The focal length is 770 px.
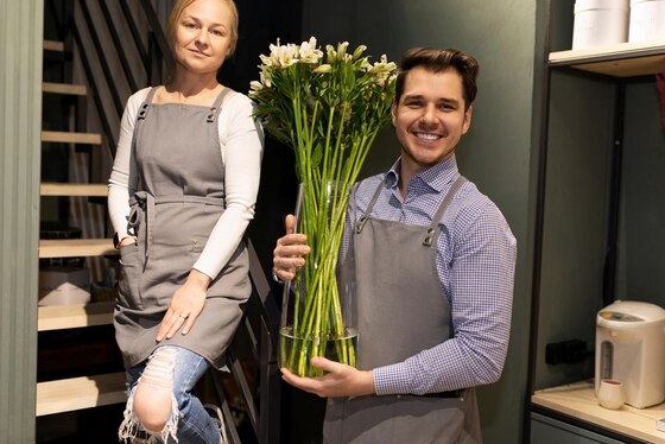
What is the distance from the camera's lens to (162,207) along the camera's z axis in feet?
7.18

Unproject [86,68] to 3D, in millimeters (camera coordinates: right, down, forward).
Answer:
(-1295, -808, 4006)

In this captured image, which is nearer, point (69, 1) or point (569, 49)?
point (569, 49)

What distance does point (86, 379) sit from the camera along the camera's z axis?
2.78m

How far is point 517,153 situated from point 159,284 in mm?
1121

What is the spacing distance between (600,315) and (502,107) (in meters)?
0.69

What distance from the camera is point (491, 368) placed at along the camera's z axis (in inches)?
67.2

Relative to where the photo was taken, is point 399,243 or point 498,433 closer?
point 399,243

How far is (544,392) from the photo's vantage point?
236 cm

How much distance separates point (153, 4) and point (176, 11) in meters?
2.81

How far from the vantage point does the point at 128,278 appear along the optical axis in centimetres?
220

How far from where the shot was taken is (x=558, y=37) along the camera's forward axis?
233cm

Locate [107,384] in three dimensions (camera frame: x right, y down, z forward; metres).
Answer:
(-0.81, 0.58, 2.75)

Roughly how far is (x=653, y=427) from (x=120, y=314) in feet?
5.01

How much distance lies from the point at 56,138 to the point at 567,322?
2446mm

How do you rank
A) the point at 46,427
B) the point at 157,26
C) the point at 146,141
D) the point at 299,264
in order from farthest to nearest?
1. the point at 46,427
2. the point at 157,26
3. the point at 146,141
4. the point at 299,264

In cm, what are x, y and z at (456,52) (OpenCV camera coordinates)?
(29, -40, 179)

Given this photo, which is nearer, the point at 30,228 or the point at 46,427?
the point at 30,228

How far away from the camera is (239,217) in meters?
2.14

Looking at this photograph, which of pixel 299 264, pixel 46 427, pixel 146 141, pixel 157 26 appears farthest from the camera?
pixel 46 427

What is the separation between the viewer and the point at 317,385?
174 cm

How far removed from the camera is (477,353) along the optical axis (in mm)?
1683

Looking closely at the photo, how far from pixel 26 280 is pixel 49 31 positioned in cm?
323
